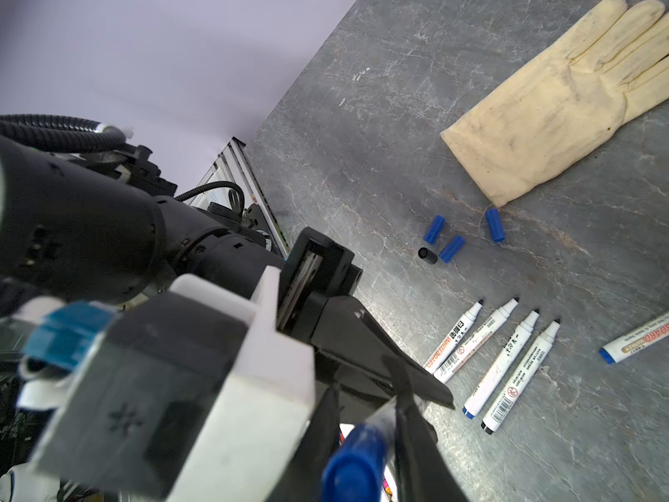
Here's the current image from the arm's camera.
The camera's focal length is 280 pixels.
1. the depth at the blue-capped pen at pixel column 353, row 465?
63mm.
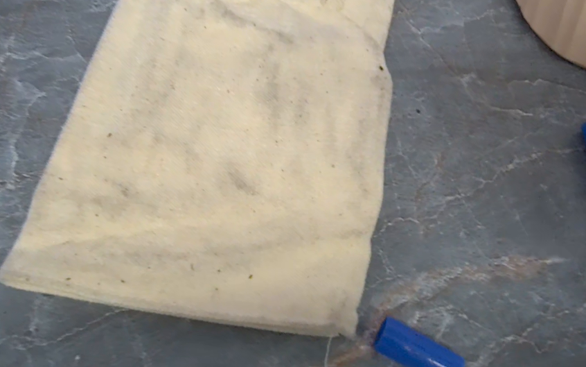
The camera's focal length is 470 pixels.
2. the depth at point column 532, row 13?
264mm.
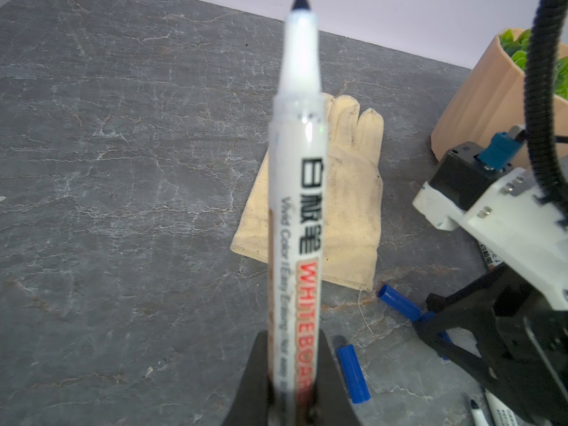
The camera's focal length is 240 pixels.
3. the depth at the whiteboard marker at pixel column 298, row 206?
50mm.
